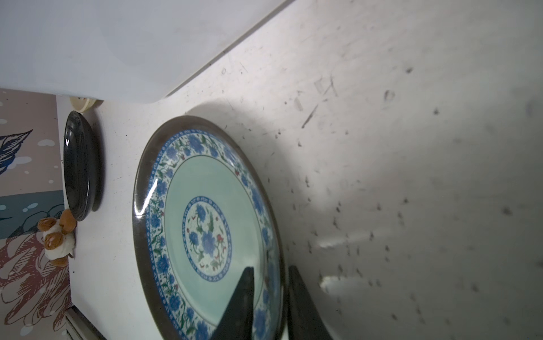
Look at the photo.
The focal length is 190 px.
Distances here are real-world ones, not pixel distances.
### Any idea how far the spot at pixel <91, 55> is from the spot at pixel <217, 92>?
About 2.4 inches.

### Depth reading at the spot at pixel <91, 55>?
It's roughly 3.5 inches from the lens.

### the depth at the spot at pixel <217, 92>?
Its depth is about 4.8 inches.

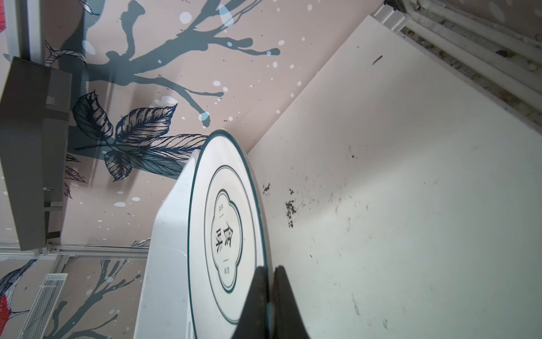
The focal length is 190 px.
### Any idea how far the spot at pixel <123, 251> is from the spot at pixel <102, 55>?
About 33.1 inches.

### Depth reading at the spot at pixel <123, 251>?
It's roughly 33.9 inches from the lens.

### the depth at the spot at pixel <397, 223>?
Its depth is about 8.6 inches.

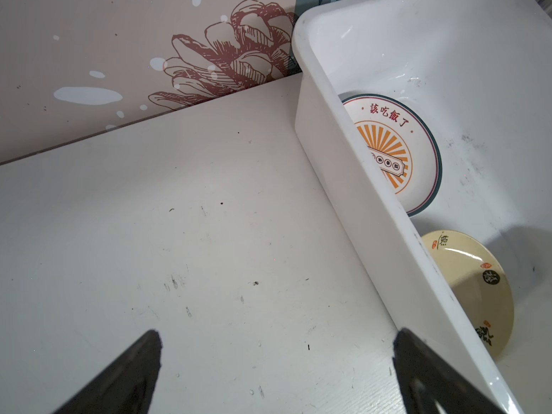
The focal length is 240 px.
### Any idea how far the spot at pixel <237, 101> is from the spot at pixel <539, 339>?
About 19.2 inches.

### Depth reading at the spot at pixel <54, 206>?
It's roughly 11.7 inches from the lens.

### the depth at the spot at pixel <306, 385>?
Its depth is about 11.0 inches.

